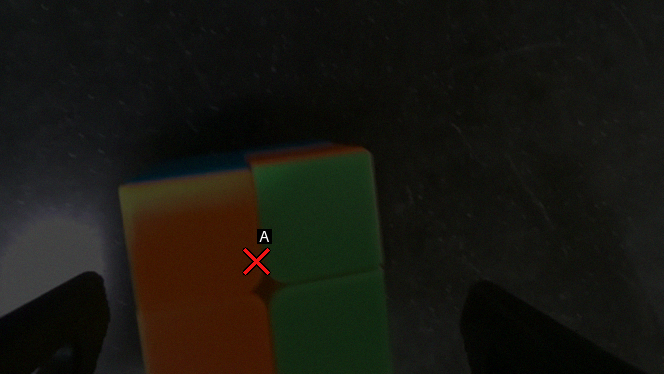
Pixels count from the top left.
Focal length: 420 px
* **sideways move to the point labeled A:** left 0.7 cm
